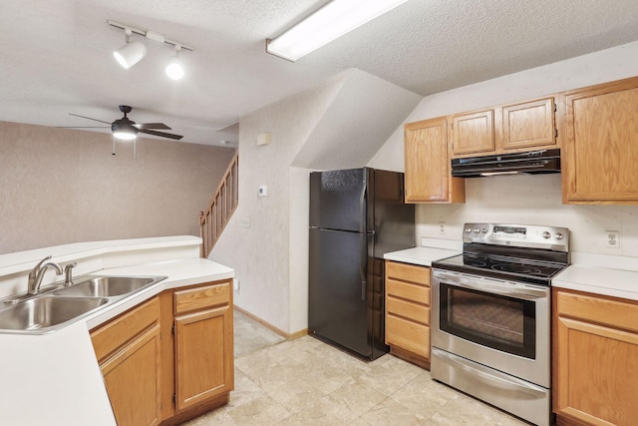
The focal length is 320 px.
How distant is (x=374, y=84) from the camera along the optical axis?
2.84m

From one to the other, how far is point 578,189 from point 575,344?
999 millimetres

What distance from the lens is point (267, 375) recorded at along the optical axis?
2625 millimetres

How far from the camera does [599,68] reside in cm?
232

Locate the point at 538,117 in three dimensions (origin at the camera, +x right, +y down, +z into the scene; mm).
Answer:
(1576, -686, 2324)

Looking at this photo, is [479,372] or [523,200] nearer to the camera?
[479,372]

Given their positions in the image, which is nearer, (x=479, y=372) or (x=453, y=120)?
(x=479, y=372)

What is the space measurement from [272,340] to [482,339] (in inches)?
76.8

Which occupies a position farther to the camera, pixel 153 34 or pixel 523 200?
pixel 523 200

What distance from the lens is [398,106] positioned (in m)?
3.23

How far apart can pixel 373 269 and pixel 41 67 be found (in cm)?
321

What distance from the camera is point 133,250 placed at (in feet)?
7.64

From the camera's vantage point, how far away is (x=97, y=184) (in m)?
5.18

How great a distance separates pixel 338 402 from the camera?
2273mm

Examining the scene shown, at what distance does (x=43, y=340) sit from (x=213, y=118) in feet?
11.5

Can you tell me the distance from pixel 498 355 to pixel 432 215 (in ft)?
4.70

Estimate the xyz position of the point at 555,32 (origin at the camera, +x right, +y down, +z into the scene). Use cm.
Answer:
(151, -115, 207)

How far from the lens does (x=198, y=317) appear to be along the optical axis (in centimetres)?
203

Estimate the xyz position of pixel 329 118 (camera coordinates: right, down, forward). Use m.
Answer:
(0.10, -0.86, 2.95)

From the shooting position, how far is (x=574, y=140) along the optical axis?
2.17 meters

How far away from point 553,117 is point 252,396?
9.53ft
